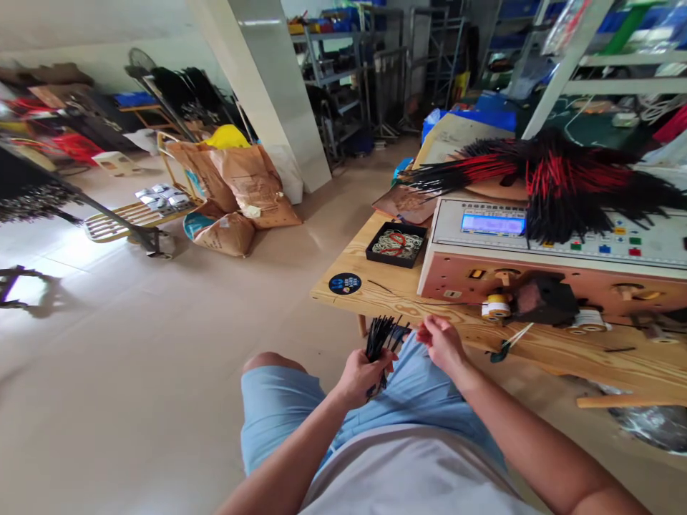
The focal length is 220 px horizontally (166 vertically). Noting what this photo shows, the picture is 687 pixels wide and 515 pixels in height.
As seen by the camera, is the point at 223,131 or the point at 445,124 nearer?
the point at 445,124

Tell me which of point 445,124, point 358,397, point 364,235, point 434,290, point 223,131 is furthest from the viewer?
point 223,131

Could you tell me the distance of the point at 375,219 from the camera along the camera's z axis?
863 millimetres

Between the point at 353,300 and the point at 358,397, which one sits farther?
the point at 353,300

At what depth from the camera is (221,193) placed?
2042 mm

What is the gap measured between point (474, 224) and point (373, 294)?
37.0 cm

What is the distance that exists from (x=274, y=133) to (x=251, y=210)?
2.781 ft

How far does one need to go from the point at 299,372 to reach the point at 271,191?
65.39 inches

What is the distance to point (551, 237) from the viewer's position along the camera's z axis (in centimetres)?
32.7

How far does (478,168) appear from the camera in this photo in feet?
1.310

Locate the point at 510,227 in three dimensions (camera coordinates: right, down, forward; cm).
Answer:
(29.8, -7.1, 36.5)

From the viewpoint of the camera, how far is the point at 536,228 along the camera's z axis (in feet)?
1.090

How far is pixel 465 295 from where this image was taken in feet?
1.616

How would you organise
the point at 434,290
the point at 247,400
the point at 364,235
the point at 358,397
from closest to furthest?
the point at 358,397
the point at 434,290
the point at 247,400
the point at 364,235

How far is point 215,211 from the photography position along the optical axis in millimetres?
2167

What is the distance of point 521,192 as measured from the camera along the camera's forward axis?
36.3 cm

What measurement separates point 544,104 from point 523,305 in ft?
2.156

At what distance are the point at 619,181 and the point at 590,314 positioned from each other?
1.009 feet

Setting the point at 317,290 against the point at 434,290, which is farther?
the point at 317,290

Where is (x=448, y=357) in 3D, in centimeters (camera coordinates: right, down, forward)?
(19.2, 24.3, 38.3)

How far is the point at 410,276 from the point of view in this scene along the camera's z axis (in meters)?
0.671

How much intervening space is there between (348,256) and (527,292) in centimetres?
51.7

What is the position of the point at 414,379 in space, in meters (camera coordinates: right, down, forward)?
(0.174, 0.397, 0.523)
